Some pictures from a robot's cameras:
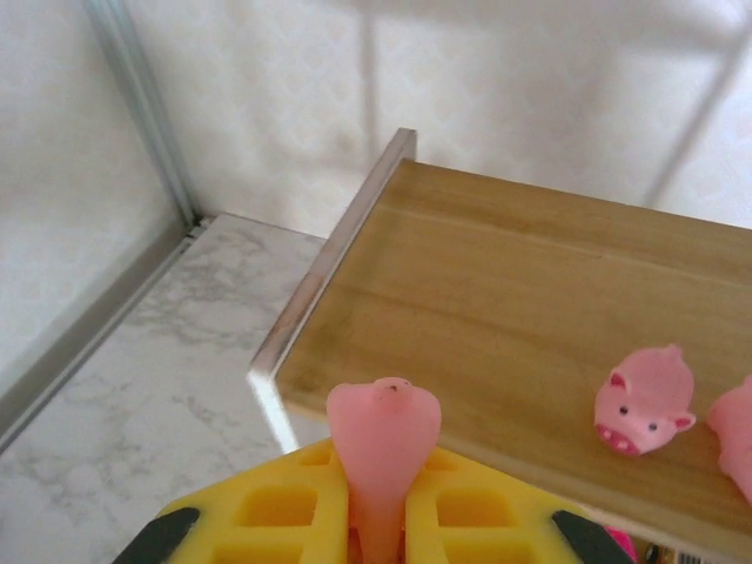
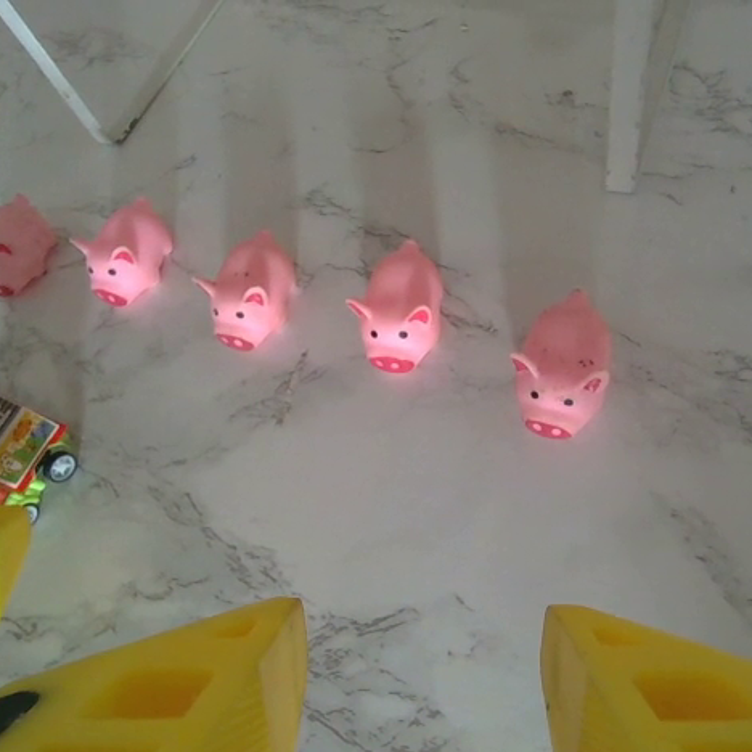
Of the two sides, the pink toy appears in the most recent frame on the right.
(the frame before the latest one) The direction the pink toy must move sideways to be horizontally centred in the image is left.
